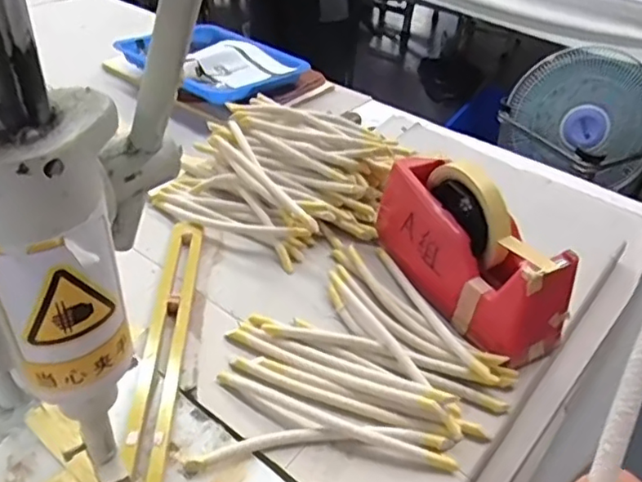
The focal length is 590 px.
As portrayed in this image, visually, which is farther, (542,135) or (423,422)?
(542,135)

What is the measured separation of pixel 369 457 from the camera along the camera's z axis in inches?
16.70

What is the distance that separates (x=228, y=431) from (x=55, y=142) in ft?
0.927

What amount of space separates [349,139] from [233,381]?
302mm

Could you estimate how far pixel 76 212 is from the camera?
9.20 inches

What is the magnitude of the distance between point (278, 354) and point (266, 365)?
0.050 feet

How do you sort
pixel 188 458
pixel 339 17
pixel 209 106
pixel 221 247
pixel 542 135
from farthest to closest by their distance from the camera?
1. pixel 339 17
2. pixel 542 135
3. pixel 209 106
4. pixel 221 247
5. pixel 188 458

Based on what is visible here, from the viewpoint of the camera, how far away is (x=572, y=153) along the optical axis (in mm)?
1495

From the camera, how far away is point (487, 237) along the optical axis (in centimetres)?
50.9

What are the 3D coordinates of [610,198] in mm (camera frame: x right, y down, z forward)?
(372, -54, 763)

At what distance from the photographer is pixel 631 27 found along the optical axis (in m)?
1.583

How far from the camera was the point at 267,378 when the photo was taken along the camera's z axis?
470mm

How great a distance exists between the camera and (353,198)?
0.612 metres

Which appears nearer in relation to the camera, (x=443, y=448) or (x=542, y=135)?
(x=443, y=448)

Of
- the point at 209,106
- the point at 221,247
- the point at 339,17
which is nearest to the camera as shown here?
the point at 221,247

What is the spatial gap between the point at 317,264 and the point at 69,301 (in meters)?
0.347

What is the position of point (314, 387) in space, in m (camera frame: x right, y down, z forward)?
(-0.005, 0.115, 0.465)

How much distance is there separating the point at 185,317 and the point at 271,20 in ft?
5.453

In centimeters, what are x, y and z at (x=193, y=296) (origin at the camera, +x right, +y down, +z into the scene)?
(-11.5, 5.0, 53.6)

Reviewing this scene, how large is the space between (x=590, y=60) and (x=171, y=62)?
158.3 cm

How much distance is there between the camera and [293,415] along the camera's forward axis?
1.458ft

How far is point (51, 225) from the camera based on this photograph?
0.751 feet

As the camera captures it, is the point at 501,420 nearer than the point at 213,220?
Yes
